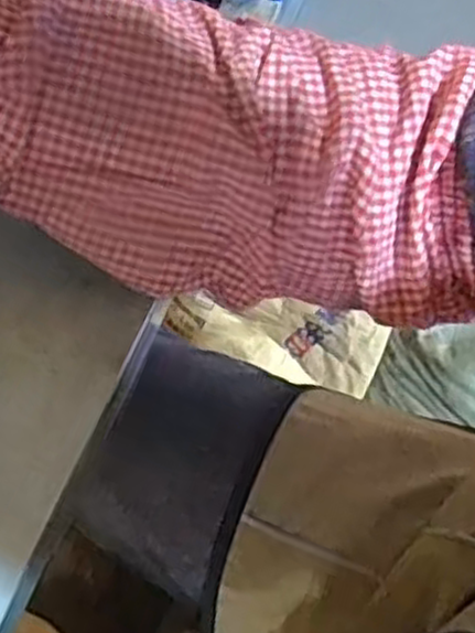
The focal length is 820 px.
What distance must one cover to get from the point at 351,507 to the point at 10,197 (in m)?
0.287

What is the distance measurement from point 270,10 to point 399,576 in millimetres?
311

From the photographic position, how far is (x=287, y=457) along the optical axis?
19.91 inches

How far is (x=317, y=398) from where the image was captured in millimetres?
533

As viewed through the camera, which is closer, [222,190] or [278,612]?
[222,190]

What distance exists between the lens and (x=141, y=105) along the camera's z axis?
0.299 m

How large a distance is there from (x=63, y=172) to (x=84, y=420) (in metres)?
0.096

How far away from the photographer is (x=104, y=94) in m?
0.294

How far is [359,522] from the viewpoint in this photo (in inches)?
19.46

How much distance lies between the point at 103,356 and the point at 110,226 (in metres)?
0.054

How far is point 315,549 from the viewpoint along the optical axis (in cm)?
49.2

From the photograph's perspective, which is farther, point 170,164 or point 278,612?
point 278,612

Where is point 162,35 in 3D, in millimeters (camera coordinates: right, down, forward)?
(-28, -106, 296)

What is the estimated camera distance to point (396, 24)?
1.684m

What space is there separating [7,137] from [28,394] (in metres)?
0.102

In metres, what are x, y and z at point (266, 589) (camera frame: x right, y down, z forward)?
(0.014, 0.153, 0.502)

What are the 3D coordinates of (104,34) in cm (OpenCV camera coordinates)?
(-5.0, -10.6, 29.4)

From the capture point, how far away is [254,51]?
0.317 metres

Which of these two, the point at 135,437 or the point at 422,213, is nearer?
the point at 422,213

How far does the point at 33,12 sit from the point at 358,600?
1.192 feet

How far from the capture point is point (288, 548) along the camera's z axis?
0.494 meters
